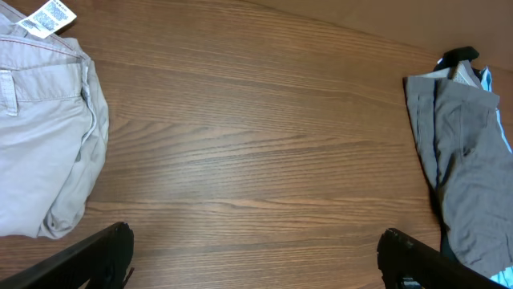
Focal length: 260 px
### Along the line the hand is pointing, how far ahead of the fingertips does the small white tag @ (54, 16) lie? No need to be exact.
34cm

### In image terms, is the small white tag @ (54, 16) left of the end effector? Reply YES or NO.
YES

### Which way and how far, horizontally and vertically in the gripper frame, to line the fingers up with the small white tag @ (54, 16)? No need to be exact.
left 29cm; up 8cm

